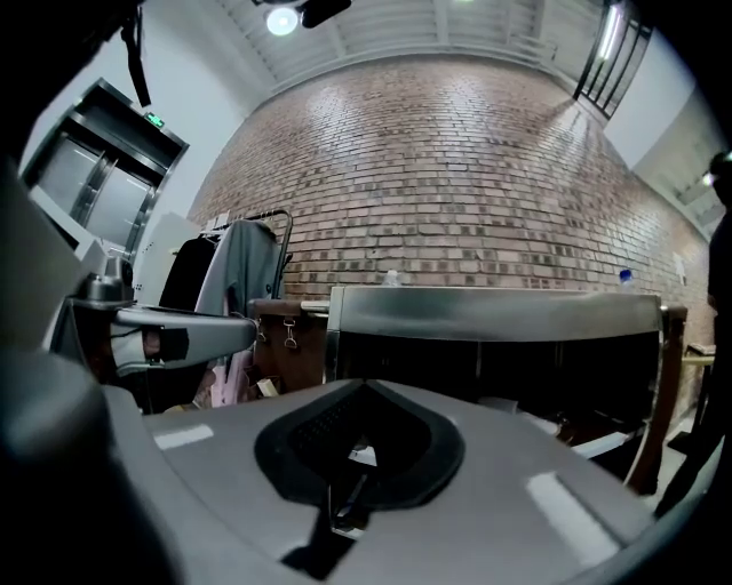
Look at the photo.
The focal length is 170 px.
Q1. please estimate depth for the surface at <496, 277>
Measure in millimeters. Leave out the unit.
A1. 646

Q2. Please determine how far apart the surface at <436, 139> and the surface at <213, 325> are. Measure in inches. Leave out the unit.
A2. 54.3

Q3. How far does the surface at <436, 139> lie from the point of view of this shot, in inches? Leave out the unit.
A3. 33.7

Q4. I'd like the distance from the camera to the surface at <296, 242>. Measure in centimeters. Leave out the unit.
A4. 94.6

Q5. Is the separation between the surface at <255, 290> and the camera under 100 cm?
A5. Yes.

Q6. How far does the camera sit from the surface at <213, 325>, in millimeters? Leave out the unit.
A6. 97

